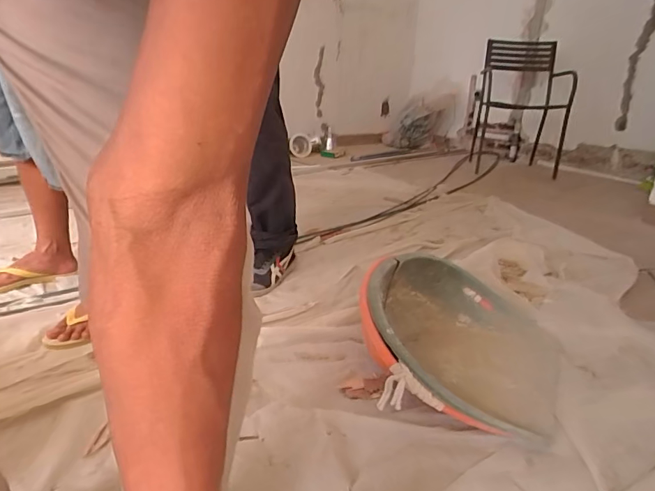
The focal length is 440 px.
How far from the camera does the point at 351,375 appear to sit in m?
0.887

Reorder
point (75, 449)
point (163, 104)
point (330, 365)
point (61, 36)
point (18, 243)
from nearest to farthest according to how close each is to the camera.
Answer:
point (163, 104) < point (61, 36) < point (75, 449) < point (330, 365) < point (18, 243)

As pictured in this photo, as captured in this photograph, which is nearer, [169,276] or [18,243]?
[169,276]

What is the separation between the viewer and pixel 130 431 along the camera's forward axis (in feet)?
0.701

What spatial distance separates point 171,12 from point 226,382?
0.580ft

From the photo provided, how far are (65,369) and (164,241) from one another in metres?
0.830

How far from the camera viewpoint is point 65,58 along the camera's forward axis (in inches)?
11.04

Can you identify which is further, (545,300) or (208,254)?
(545,300)

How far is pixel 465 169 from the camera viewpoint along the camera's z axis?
8.847 feet

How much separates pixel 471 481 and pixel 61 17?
736 millimetres

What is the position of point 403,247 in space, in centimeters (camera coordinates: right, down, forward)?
(26.0, 0.6, 151.2)

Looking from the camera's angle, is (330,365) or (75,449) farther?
(330,365)

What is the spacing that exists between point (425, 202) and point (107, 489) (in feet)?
5.553

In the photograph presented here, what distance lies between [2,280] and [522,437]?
127.4 cm

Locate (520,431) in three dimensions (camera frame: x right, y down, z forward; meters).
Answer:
(0.314, 0.304, 0.721)

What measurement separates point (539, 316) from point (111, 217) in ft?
3.611

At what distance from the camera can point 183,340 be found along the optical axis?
215 millimetres

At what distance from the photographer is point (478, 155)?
9.101 ft

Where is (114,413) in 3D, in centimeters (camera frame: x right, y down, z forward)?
(-10.6, 8.4, 21.7)

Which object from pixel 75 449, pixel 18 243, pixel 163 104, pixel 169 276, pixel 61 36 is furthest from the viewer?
pixel 18 243

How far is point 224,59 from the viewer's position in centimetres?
18.0

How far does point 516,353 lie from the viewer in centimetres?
96.1

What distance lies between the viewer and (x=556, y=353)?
3.147 ft
